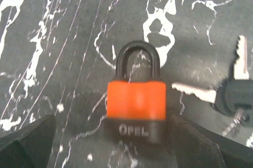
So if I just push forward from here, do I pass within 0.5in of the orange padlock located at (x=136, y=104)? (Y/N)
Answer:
N
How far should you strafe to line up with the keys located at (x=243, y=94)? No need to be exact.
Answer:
That's 9cm to the right.
